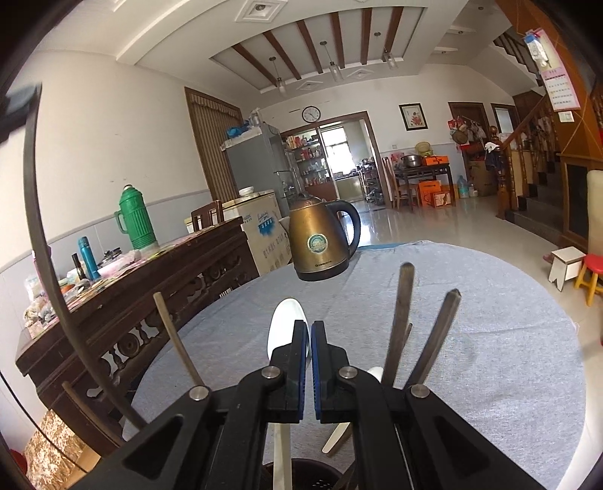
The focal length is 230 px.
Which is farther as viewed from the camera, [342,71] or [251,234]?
[342,71]

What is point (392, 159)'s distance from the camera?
3.97 meters

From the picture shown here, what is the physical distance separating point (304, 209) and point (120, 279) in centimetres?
50.3

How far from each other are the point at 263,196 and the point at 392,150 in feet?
10.14

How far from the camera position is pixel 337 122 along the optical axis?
12.851 feet

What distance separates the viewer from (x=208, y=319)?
0.58 m

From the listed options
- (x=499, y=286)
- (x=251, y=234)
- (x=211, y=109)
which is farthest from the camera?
(x=211, y=109)

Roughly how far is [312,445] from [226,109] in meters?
4.08

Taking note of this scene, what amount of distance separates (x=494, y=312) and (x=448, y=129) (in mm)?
4961

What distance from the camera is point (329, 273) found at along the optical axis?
620 mm

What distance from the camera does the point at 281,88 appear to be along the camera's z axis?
2474 mm

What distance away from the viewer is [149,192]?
155.6cm

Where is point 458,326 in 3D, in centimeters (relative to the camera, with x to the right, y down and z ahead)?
(24.4, 9.7, 30.3)

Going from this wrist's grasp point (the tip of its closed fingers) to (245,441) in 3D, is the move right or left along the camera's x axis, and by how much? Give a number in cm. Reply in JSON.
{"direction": "left", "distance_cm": 1.7}

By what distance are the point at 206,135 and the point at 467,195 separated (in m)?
4.61

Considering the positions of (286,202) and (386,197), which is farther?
(386,197)

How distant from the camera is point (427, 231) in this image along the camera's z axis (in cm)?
250.0

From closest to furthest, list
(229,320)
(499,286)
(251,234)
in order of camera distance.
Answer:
(499,286) < (229,320) < (251,234)

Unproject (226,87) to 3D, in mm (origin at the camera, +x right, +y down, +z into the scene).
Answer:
(-1223, -2746, 2628)

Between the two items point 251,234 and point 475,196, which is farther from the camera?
point 475,196

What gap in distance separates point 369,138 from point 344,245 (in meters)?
4.31

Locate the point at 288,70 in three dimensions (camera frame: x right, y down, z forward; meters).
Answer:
(-0.281, -3.114, 2.703)

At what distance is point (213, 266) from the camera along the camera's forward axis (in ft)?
2.59

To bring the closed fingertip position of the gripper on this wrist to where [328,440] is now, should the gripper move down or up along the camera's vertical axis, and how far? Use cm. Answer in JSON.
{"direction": "down", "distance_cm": 16.2}

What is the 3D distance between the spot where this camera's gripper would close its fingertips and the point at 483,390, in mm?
248

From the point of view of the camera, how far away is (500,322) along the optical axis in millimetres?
267

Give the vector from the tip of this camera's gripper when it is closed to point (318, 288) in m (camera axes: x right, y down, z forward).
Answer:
(0.030, 0.021, 0.450)
